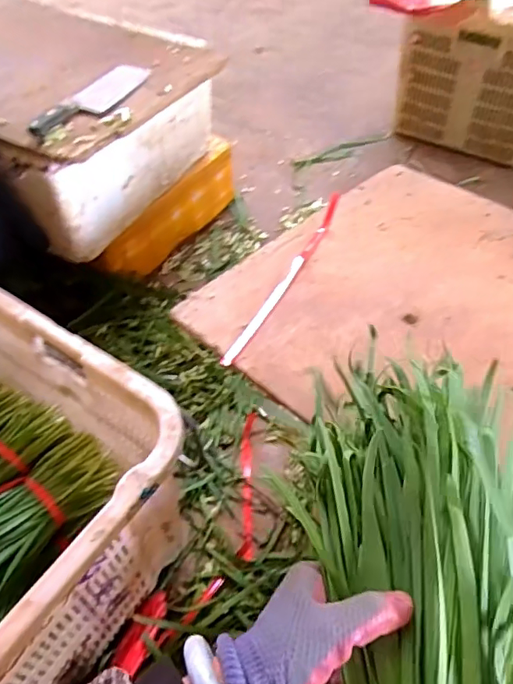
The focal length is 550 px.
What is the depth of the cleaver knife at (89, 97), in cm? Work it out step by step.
Edges: (36, 137), (146, 68)
Real size parallel to the image plane ≈ 21.1 cm
Size in pixels = √((146 - 36)² + (137 - 68)²) = 130 px
Depth = focal length × real size / size in pixels = 550 × 21.1 / 130 = 89.3 cm
